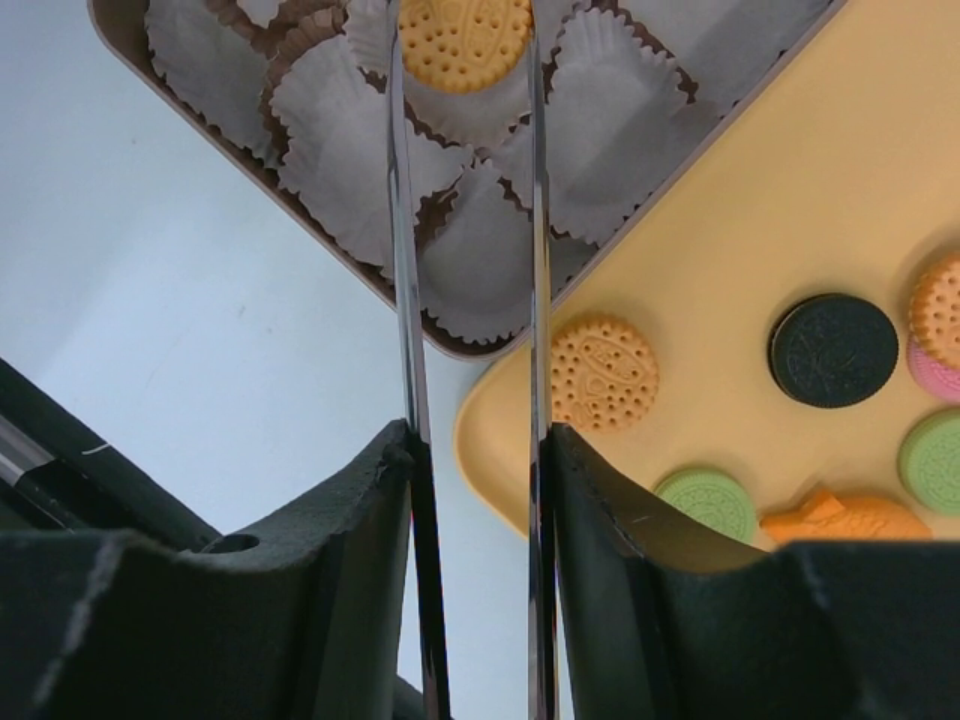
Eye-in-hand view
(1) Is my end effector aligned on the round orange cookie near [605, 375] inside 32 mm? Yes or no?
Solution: no
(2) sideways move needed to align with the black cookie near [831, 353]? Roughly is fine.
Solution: 136 mm right
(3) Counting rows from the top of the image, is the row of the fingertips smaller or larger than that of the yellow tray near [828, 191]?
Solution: larger
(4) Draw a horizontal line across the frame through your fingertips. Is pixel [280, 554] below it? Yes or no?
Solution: yes
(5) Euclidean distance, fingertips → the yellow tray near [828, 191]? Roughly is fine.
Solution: approximately 177 mm
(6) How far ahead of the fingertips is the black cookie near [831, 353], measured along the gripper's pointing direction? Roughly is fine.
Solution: approximately 65 mm
